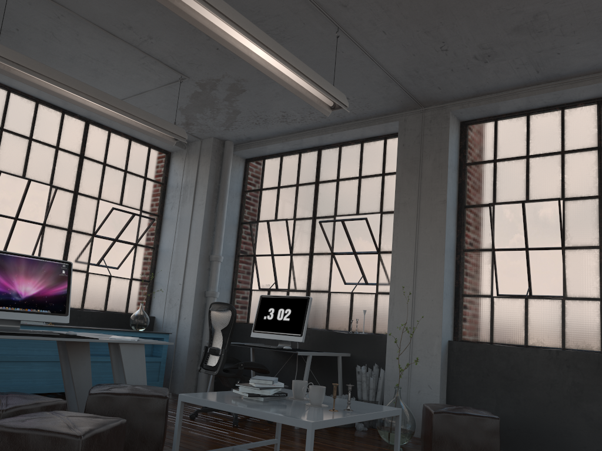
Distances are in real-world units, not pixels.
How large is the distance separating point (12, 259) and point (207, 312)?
302 centimetres

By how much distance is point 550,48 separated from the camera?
4.17 meters

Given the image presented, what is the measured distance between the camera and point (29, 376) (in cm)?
491

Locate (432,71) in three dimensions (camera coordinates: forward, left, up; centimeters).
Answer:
(468, -118, 151)

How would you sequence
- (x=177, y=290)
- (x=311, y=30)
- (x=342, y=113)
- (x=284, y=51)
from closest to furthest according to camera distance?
(x=284, y=51) → (x=311, y=30) → (x=342, y=113) → (x=177, y=290)

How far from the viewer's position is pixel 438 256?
5013mm

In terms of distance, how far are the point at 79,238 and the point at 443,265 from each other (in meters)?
4.16

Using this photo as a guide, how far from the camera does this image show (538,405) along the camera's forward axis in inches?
174

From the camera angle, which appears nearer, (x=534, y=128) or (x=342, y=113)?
(x=534, y=128)

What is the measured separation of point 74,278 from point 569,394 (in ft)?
17.2

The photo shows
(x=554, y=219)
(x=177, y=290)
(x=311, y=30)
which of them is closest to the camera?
(x=311, y=30)

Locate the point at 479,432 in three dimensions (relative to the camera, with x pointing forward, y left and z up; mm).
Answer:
(3610, -1236, -1335)

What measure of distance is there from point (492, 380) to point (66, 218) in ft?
16.0

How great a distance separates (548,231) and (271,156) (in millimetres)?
3632

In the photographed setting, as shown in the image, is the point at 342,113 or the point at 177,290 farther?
the point at 177,290

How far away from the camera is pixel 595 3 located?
3587 mm

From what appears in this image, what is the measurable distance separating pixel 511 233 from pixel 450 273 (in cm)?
68

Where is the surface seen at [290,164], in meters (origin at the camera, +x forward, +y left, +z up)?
(6.79, 0.13, 0.98)

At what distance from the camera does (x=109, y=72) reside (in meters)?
5.23

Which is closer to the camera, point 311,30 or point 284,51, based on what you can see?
point 284,51

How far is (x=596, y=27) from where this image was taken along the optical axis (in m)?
3.86

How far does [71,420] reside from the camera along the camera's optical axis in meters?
2.28

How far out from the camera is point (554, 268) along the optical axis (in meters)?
4.74
